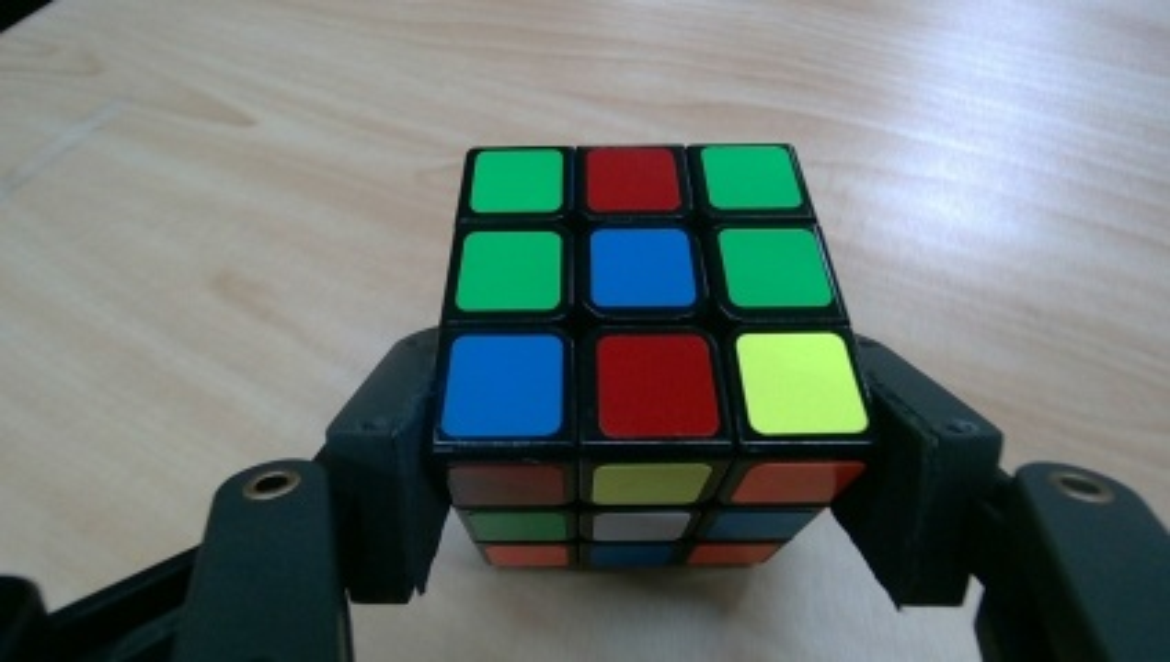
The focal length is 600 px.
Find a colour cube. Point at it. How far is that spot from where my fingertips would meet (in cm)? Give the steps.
Where the fingertips would meet: at (631, 365), depth ≈ 11.2 cm
Colour cube: at (652, 404), depth ≈ 7.1 cm
Ahead = object depth − fingertip depth = 7.1 − 11.2 = -4.1 cm
Right of the fingertips ≈ -0.1 cm
Down from the fingertips ≈ 0.2 cm
Total distance = √(ahead² + right² + down²) = √((-4.1)² + (-0.1)² + 0.2²) = 4.1 cm
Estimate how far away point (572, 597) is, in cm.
11.7
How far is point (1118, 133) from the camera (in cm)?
17.8
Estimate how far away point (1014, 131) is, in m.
0.180
